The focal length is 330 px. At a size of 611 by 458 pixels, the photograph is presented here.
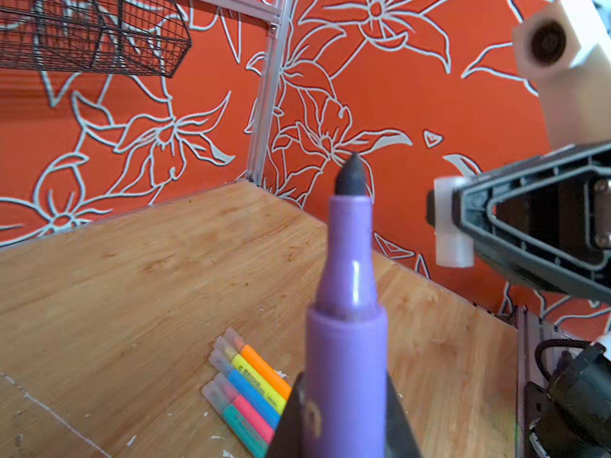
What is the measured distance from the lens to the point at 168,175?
73.8cm

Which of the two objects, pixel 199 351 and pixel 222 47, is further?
pixel 222 47

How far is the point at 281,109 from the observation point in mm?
864

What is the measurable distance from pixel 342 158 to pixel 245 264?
14.06 inches

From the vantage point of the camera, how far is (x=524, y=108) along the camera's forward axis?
1.854 ft

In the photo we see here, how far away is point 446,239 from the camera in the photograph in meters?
0.14

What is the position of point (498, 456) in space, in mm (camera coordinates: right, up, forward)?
(237, -259, 405)

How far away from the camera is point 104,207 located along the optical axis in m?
0.66

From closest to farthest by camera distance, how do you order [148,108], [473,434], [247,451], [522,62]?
[522,62]
[247,451]
[473,434]
[148,108]

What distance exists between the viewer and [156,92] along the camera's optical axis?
63.4 centimetres

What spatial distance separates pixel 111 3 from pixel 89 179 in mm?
274

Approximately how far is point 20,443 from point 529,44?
49.5cm

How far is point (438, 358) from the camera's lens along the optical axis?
516 millimetres

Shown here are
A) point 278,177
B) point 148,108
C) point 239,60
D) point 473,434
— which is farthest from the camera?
point 278,177

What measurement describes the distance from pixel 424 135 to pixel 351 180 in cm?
69.7

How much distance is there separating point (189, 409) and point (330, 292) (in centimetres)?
39.2

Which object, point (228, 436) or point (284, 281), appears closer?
point (228, 436)

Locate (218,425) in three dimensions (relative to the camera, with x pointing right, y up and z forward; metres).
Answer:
(-0.090, -0.194, 0.379)

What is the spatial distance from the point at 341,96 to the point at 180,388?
628 mm

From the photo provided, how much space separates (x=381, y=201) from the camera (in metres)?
0.78

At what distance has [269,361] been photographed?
45.5cm

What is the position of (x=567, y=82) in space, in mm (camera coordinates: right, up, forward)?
(139, 72, 157)

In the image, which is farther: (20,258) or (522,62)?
(20,258)
